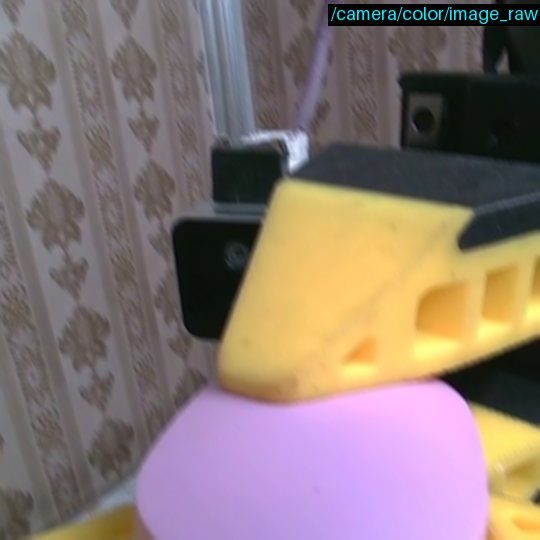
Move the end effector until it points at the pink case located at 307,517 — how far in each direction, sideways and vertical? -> Left by 0.2 cm; up by 2.6 cm
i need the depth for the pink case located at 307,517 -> 6.1 cm
